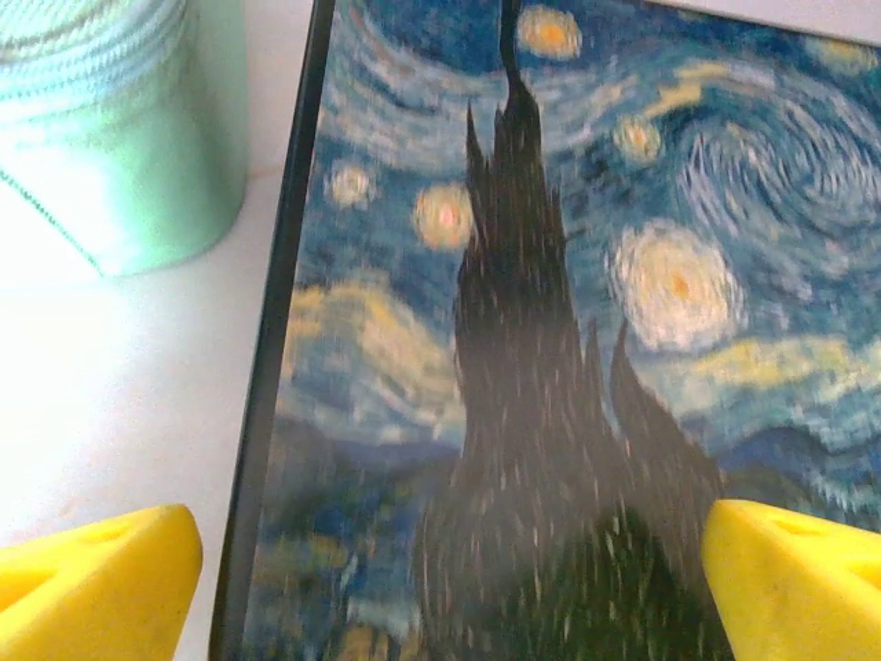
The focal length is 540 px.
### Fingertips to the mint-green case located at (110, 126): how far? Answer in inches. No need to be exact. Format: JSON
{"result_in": 5}

